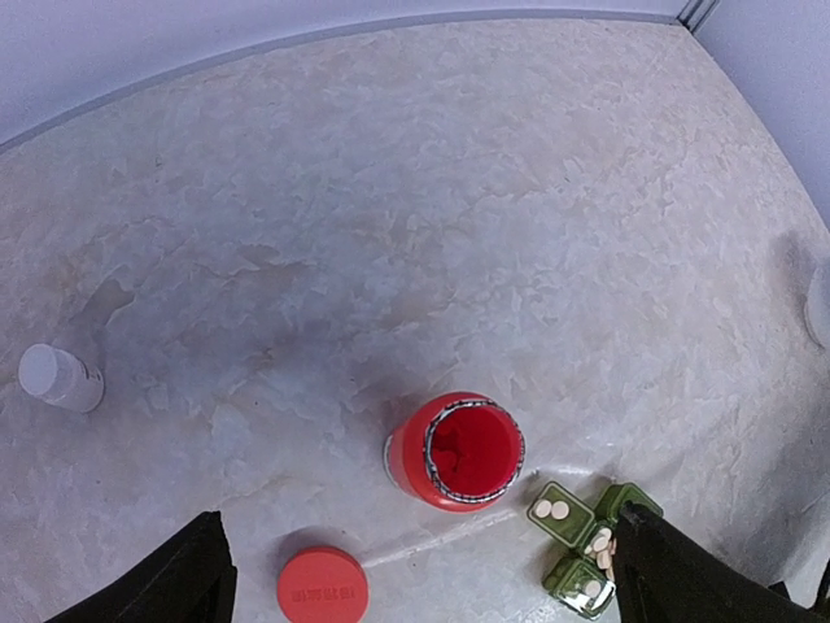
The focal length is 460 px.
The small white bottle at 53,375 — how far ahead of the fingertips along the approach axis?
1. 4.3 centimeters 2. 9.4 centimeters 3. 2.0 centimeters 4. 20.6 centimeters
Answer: 2. 9.4 centimeters
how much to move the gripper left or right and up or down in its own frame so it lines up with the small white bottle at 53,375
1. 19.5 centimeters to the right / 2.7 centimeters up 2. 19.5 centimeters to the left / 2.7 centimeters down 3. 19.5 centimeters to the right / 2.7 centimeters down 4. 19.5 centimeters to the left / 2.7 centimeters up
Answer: 2. 19.5 centimeters to the left / 2.7 centimeters down
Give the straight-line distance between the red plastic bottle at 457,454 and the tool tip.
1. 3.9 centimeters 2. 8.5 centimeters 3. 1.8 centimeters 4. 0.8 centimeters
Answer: 2. 8.5 centimeters
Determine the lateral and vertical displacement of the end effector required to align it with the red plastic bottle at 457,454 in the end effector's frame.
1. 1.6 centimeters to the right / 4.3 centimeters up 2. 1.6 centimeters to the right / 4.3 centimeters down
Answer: 2. 1.6 centimeters to the right / 4.3 centimeters down
